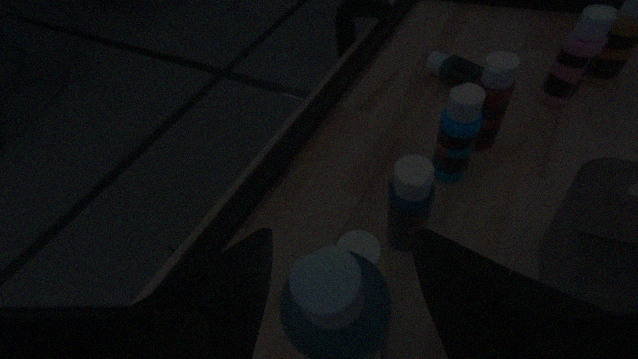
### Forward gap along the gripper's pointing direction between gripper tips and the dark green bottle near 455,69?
31.0 cm

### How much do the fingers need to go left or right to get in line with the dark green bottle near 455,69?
right 14.8 cm

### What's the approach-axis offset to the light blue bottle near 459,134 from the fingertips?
17.4 cm

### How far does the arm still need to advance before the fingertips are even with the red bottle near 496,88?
19.9 cm

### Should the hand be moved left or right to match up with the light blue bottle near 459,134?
right

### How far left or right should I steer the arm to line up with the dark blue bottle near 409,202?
right 5.2 cm

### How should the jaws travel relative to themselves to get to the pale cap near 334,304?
left 0.5 cm, then down 2.6 cm, then back 0.2 cm

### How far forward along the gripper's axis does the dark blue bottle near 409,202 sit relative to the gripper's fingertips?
11.6 cm

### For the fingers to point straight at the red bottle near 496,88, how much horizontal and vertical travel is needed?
right 14.3 cm, then up 3.7 cm

